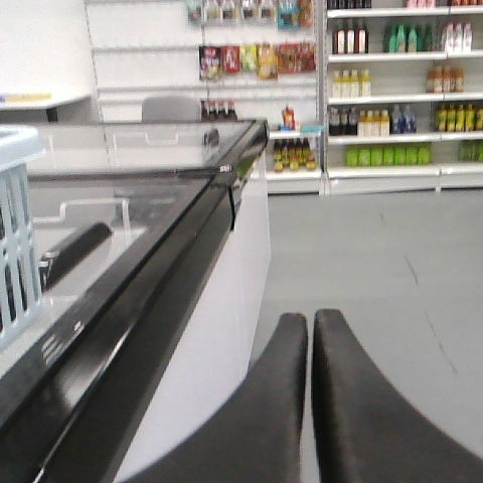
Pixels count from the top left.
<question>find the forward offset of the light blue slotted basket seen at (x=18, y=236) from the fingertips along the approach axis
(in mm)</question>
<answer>Approx. 248 mm.</answer>
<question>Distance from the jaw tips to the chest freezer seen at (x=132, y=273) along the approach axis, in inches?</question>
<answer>Approx. 14.1 in.</answer>
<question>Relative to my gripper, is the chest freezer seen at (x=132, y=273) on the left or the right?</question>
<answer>Left.</answer>
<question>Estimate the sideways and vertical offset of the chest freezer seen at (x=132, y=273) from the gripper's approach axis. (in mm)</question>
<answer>Left: 177 mm and down: 168 mm.</answer>
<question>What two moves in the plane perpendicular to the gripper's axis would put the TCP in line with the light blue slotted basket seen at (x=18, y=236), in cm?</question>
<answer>Left: 21.5 cm and down: 7.9 cm.</answer>
